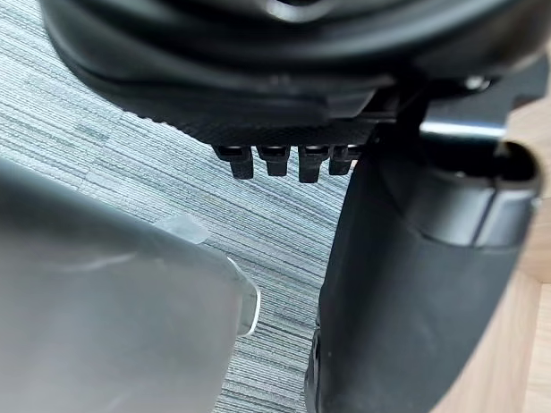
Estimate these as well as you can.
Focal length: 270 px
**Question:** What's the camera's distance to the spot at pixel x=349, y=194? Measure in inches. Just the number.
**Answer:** 2.5

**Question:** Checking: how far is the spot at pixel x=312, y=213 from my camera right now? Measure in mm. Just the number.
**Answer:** 546

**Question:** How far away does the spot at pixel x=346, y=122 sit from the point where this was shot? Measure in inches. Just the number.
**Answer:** 2.4

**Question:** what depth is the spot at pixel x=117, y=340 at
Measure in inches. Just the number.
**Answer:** 4.0

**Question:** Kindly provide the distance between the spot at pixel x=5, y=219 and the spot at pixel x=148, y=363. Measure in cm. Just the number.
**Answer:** 7.1

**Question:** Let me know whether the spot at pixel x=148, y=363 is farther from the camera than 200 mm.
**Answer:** nope

